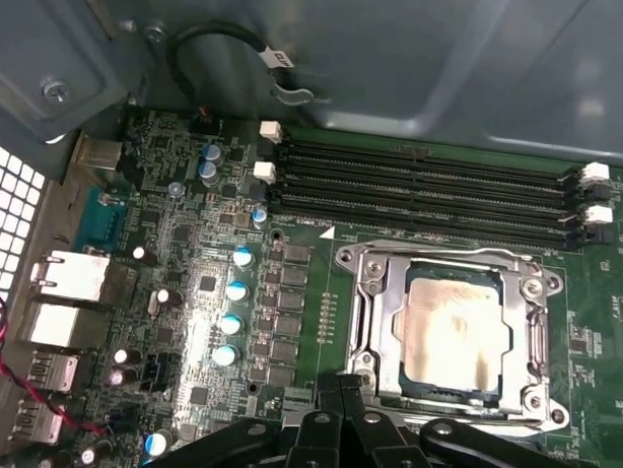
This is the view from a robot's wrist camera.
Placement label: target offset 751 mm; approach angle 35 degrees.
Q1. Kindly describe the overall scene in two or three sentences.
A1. The photograph looks down into a grey metal computer case containing a green circuit board. A processor sits in a silver socket frame below a group of dark memory slots, with numerous capacitors and metal connector ports to the left. A black gripper extends into view from the bottom edge.

Q2. checking depth order, the case wall at (417, 60) or the surface at (192, 125) nearer the camera?
A2. case wall at (417, 60)

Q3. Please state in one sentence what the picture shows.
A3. The picture shows the inside of a computer case, with a green motherboard, a processor in its socket, and a black gripper in the foreground.

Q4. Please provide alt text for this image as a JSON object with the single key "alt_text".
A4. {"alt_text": "Interior of a computer case with a green motherboard, a processor in a metal socket frame, and black memory slots, with a black gripper at the bottom edge."}

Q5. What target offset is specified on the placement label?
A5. 751 mm

